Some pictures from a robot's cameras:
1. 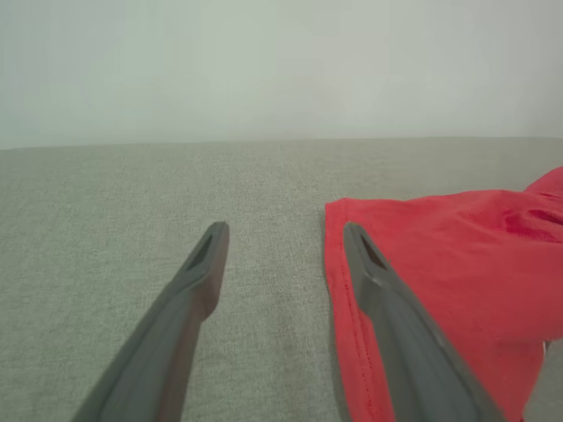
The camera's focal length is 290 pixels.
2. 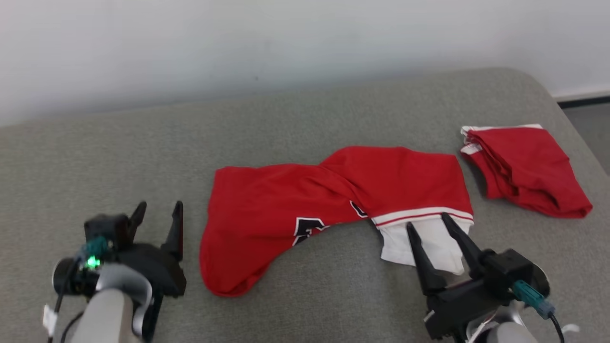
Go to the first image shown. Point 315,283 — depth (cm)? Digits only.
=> 19.4
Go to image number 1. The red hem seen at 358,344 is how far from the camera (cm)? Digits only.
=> 15.8
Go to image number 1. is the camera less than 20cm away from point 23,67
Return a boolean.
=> False
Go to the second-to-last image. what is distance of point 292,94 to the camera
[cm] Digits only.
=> 49.7
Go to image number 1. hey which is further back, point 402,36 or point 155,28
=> point 402,36
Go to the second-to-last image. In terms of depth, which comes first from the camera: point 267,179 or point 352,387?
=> point 352,387
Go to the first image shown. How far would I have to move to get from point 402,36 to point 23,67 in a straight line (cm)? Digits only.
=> 57.7
